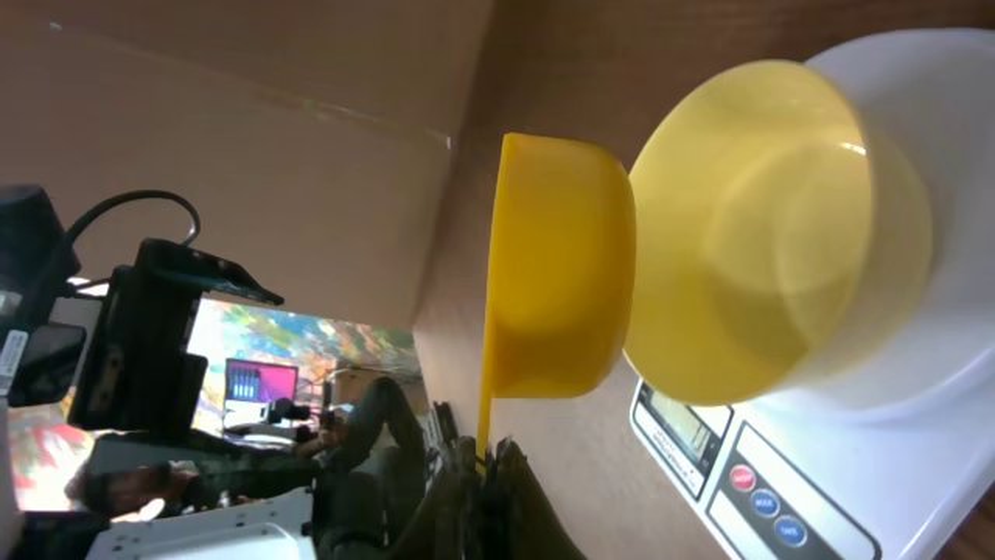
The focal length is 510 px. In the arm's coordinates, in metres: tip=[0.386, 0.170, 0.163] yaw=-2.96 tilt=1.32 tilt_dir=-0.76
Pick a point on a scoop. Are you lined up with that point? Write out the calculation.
Scoop: at (558, 265)
Going straight down, the gripper lands at: (965, 492)
Offset right in the picture ≈ 0.018 m, after correcting for the viewing angle (in raw pixels, the point is left of the landing spot)
Offset up in the picture ≈ 0.035 m
Picture right, in the arm's axes = (cos(yaw), sin(yaw)) = (cos(-2.96), sin(-2.96)) = (-0.984, -0.181)
Picture up, in the arm's axes = (-sin(yaw), cos(yaw)) = (0.181, -0.984)
Move = offset right · picture right + offset up · picture up = 0.018 · (-0.984, -0.181) + 0.035 · (0.181, -0.984) = (-0.011, -0.038) m
Target = tip + move = (0.386, 0.170) + (-0.011, -0.038) = (0.375, 0.132) m
Distance to move = √((-0.011)² + (-0.038)²) = 0.040 m
Lined up (within 0.02 m)? 0.040 ≥ 0.02, so no
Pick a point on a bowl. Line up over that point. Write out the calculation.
Bowl: at (778, 234)
Going straight down, the gripper lands at: (965, 492)
Offset right in the picture ≈ -0.019 m
Offset up in the picture ≈ 0.095 m
Picture right, in the arm's axes = (cos(yaw), sin(yaw)) = (cos(-2.96), sin(-2.96)) = (-0.984, -0.181)
Picture up, in the arm's axes = (-sin(yaw), cos(yaw)) = (0.181, -0.984)
Move = offset right · picture right + offset up · picture up = -0.019 · (-0.984, -0.181) + 0.095 · (0.181, -0.984) = (0.036, -0.090) m
Target = tip + move = (0.386, 0.170) + (0.036, -0.090) = (0.422, 0.080) m
Distance to move = √(0.036² + (-0.090)²) = 0.097 m
Lined up to begin with (within 0.02 m)? 0.097 ≥ 0.02, so no
